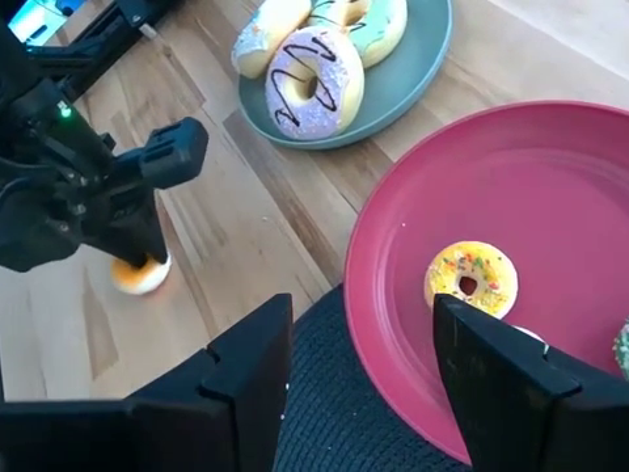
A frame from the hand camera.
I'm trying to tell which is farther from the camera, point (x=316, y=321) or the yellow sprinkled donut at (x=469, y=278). point (x=316, y=321)
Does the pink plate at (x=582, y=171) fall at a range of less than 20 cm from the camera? no
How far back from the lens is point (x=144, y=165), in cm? 28.0 cm
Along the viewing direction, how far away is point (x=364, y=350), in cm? 23.9 cm
